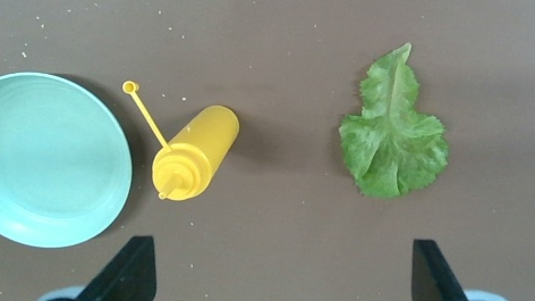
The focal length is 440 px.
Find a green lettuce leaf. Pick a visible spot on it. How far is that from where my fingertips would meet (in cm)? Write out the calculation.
Where the fingertips would meet: at (288, 249), depth ≈ 16.4 cm
Green lettuce leaf: at (393, 144), depth ≈ 47.8 cm
Ahead = object depth − fingertip depth = 47.8 − 16.4 = 31.4 cm
Right of the fingertips ≈ 9.4 cm
Down from the fingertips ≈ 0.0 cm
Straight-line distance = √(ahead² + right² + down²) = √(31.4² + 9.4² + 0.0²) = 32.8 cm
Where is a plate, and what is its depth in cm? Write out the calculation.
Position in the image: (43, 166)
Opposite edges: (41, 73), (41, 247)
Size in pixels = 247 − 73 = 174 px
True size ≈ 19.8 cm
Distance = focal length × true size ÷ size in pixels = 440 × 19.8 ÷ 174 = 50.1 cm
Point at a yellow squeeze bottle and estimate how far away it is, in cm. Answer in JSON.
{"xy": [186, 161], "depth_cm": 33.9}
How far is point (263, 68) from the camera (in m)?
0.48
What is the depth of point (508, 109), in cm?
48.4
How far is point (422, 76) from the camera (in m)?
0.48
